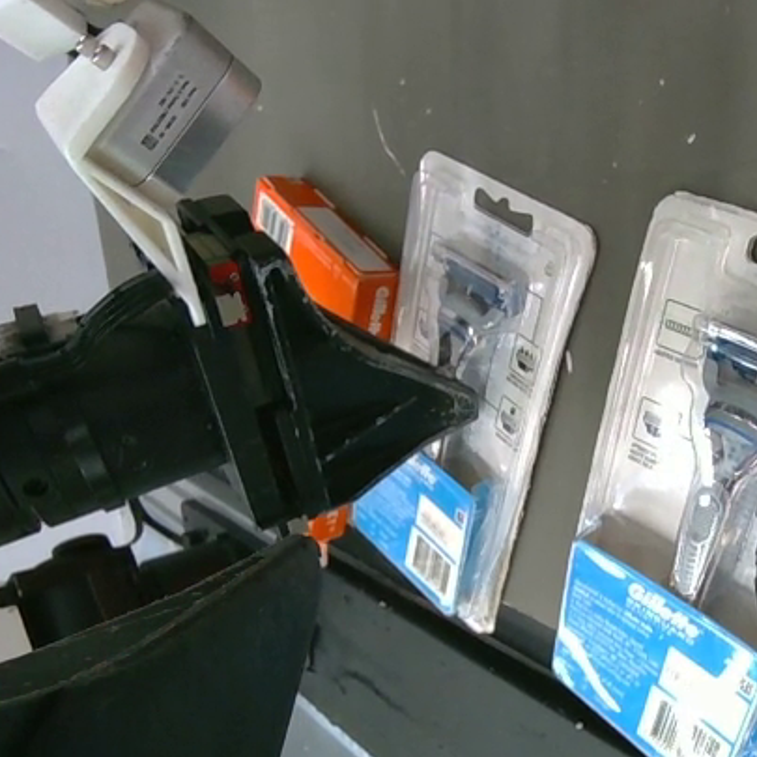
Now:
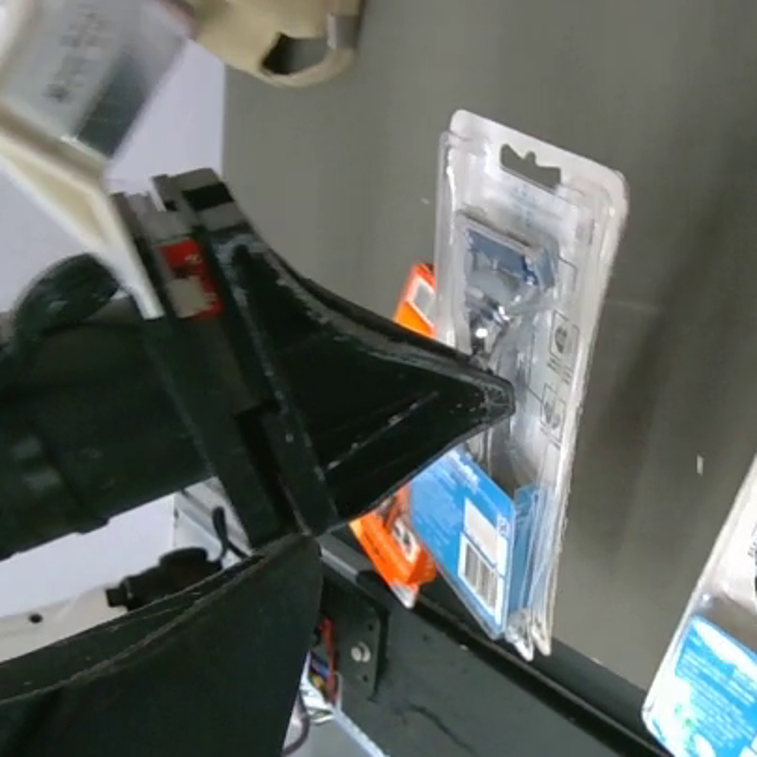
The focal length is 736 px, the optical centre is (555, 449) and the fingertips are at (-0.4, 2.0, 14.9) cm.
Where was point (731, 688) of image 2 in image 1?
[627, 620]
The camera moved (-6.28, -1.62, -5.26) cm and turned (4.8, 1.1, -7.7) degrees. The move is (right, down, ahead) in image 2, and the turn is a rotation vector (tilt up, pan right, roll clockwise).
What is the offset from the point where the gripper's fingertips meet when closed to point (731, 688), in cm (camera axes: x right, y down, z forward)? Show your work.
Match in image 1: (627, 620)
Lens distortion: small
Corrected for the turn = (627, 620) rotated by (-4.8, -1.1, 7.7) degrees = (586, 693)
Parallax in x = 586 - 731 = -145 px
Pixels from centre = 586 - 555 = 31 px
Depth = (focal length * move right - pixels from centre * move ahead) / parallax = (736 * (-6.28) - 31 * (-5.26)) / (-145) = (-4622.08 - (-163.06)) / (-145) = -4459.02 / (-145) = 30.8 cm
Right of the camera ~ 7.5 cm
Down from the camera ~ 10.1 cm
From the fingertips = (right, down, depth) - fingertips = (7.5, 10.1, 30.8) - (-0.4, 2.0, 14.9) = (7.9, 8.1, 15.9) cm
Between the fingers? no
